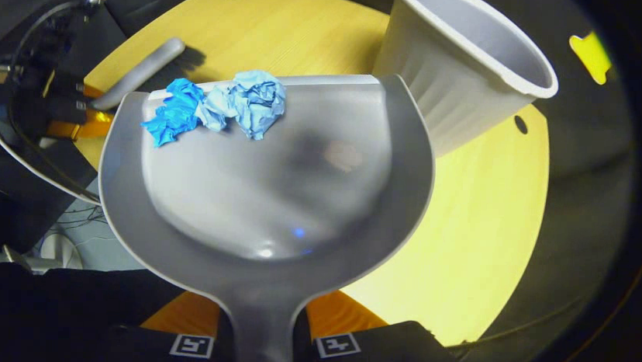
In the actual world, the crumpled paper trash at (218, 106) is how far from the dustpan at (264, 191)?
7.1 centimeters
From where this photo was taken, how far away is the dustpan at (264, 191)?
15.0 centimeters
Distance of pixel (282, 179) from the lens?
15.3 centimeters
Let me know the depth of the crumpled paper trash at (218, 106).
14.8 centimeters
